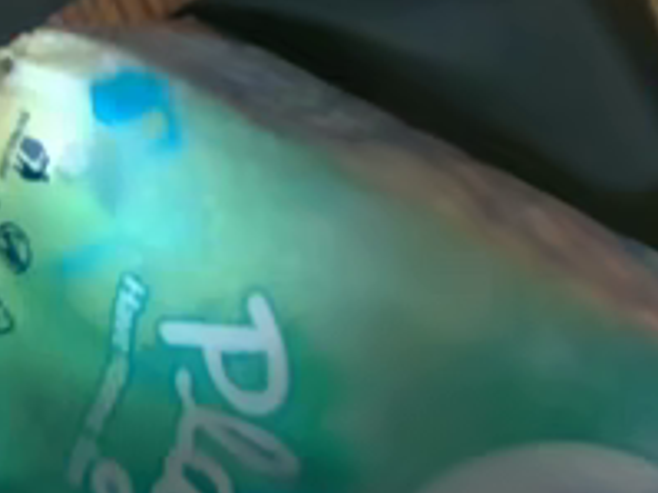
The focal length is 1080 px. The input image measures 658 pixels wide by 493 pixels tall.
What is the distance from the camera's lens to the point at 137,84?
0.269ft

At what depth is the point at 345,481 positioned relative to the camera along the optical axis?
0.076m

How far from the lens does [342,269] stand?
0.076m

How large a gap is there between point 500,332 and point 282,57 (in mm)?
53

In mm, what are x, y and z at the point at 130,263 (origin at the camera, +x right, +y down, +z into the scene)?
(-15, 1, 82)

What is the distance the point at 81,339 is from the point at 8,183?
0.014m

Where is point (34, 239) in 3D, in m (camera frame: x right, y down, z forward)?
(-0.024, 0.000, 0.086)

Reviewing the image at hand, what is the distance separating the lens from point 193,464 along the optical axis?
3.20 inches

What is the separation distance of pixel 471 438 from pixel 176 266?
0.082ft

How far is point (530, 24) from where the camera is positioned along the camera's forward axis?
114mm

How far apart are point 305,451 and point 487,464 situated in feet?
0.043

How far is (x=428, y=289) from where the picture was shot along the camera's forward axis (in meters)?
0.074

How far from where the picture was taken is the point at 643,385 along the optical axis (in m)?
0.071

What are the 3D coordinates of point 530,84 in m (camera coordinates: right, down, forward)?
(0.022, -0.017, 0.116)

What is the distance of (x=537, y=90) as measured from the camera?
0.380ft

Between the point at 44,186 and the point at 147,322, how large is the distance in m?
0.014

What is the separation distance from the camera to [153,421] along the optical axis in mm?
83
